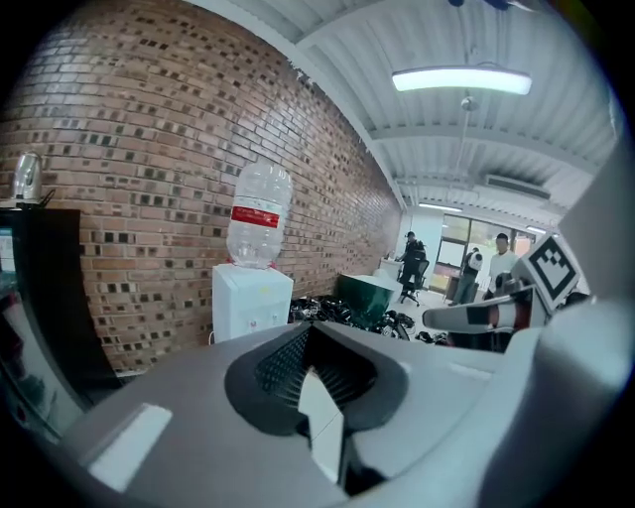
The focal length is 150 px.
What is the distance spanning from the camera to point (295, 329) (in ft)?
0.32

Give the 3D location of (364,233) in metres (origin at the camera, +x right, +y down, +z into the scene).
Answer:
(0.747, -0.298, 2.250)

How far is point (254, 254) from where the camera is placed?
1.934 feet

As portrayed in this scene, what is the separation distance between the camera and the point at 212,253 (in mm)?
735

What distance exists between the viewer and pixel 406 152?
2.19 meters

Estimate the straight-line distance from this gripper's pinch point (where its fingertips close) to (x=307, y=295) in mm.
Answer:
1441

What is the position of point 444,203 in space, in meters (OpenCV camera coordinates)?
(3.802, -1.451, 3.523)

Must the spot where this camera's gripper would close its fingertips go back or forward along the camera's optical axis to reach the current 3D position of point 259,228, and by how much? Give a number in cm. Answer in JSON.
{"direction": "forward", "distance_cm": 43.8}

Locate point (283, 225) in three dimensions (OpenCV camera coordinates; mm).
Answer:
(-144, -118, 638)

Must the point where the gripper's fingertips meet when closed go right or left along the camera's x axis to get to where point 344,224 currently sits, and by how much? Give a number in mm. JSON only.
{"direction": "right", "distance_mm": 329}

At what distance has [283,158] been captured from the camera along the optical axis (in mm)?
931

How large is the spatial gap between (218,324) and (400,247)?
16.252 ft

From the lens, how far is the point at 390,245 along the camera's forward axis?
3.88 meters

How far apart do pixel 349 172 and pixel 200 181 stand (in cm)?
149.5

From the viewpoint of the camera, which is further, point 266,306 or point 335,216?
point 335,216

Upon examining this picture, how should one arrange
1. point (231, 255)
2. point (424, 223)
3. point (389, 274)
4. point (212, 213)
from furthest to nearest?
1. point (424, 223)
2. point (389, 274)
3. point (212, 213)
4. point (231, 255)

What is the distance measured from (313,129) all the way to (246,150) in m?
0.66

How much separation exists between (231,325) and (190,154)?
2.663 feet

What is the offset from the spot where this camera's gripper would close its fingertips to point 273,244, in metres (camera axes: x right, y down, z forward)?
(-0.190, -0.088, 0.508)

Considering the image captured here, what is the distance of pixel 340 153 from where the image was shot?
139.9 cm

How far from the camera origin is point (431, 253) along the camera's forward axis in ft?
12.86

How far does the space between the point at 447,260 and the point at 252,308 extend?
5380mm

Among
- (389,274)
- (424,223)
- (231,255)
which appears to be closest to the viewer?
(231,255)

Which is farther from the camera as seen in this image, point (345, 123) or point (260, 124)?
point (345, 123)

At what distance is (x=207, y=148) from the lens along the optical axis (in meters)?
0.57

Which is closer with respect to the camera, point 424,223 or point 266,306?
point 266,306

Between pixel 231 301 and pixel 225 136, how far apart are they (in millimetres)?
841
